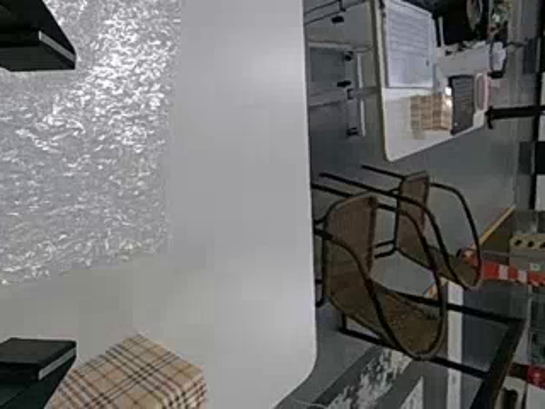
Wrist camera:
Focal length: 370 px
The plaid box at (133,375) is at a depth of 30.2 cm.
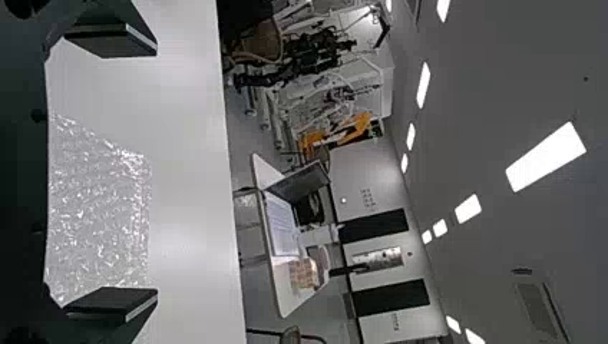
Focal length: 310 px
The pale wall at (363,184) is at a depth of 778.6 cm.
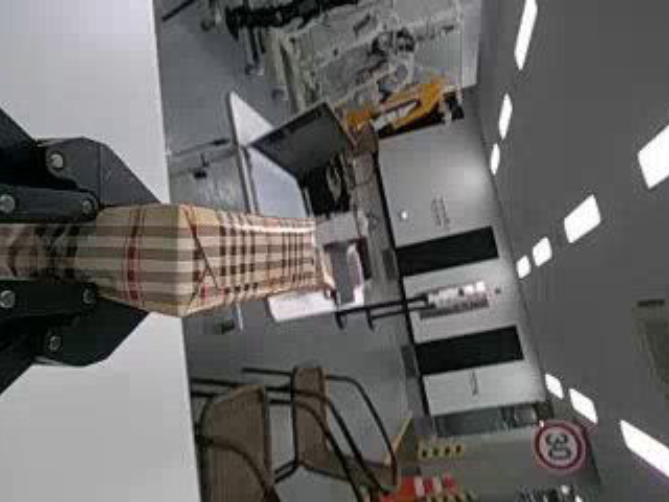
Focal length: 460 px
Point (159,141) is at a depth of 58.3 cm.
